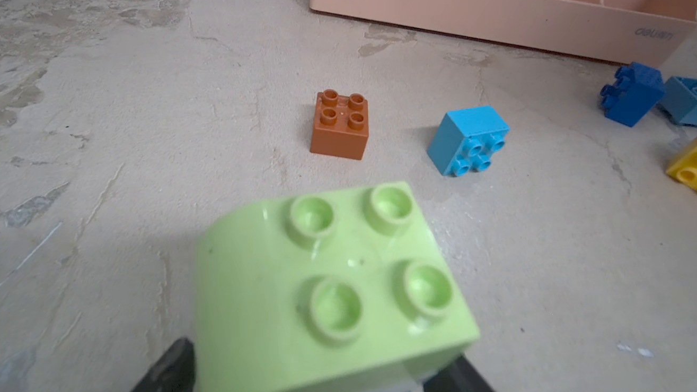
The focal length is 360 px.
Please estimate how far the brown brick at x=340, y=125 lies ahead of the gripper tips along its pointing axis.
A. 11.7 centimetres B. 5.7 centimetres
A
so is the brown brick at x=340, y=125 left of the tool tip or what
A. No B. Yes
A
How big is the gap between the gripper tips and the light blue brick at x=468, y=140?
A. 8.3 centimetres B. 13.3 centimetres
B
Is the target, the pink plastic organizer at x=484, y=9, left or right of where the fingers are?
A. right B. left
A
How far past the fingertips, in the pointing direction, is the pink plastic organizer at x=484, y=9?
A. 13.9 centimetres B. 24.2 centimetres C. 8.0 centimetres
B
